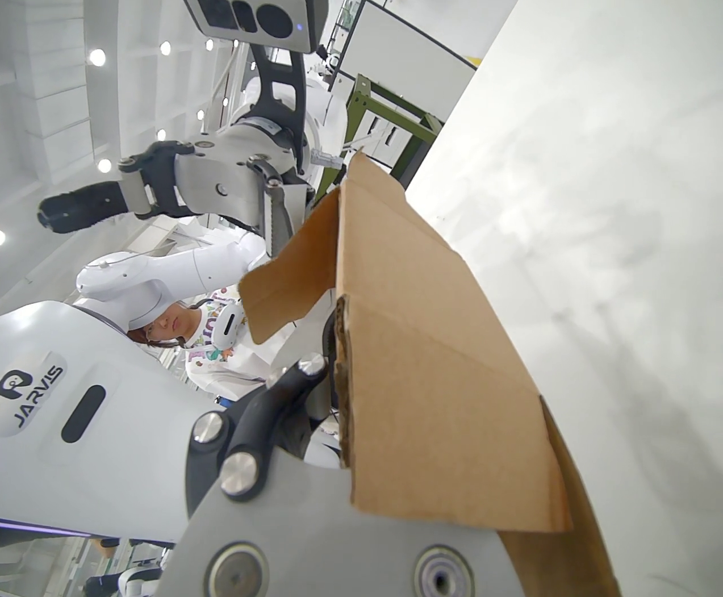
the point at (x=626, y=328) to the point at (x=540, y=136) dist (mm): 224
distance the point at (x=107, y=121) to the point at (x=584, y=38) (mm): 5595
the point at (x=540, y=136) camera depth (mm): 275
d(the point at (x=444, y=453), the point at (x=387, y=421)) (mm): 15
